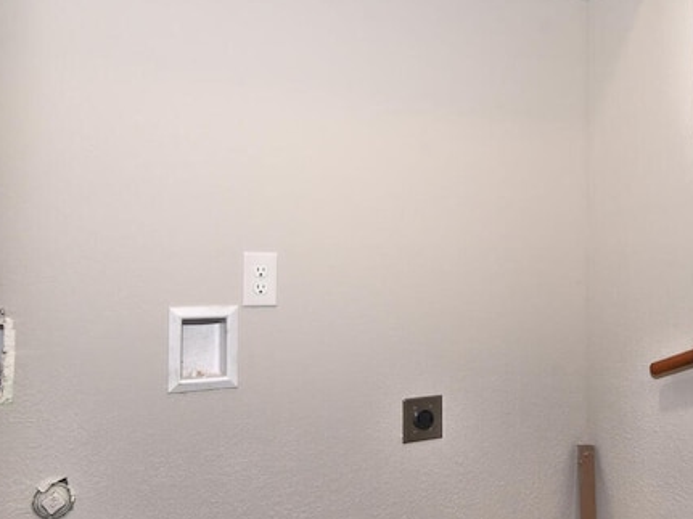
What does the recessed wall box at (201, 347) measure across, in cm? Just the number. 16.0
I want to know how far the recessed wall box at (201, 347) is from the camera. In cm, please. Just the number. 165.9
